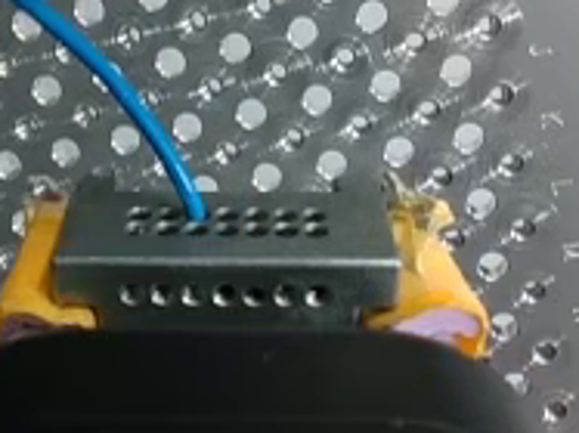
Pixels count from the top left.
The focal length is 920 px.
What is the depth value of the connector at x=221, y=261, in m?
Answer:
0.116m
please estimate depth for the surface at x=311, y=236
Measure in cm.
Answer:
12.0cm
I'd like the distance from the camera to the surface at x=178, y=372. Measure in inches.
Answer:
3.3in
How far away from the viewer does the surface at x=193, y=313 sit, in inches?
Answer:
4.7in
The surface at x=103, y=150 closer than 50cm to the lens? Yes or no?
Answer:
yes
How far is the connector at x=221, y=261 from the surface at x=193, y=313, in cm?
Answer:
0.8cm
